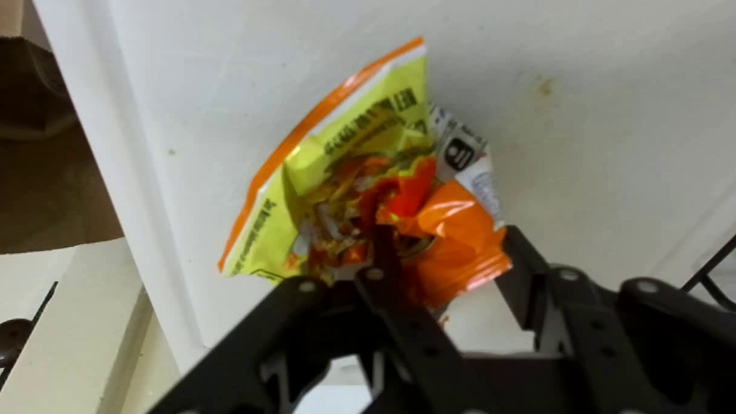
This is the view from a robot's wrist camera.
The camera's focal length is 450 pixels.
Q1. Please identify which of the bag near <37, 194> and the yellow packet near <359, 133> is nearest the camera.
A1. the yellow packet

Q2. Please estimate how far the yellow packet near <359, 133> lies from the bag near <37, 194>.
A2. 45.3 cm

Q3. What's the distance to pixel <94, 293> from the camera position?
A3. 45.8 cm

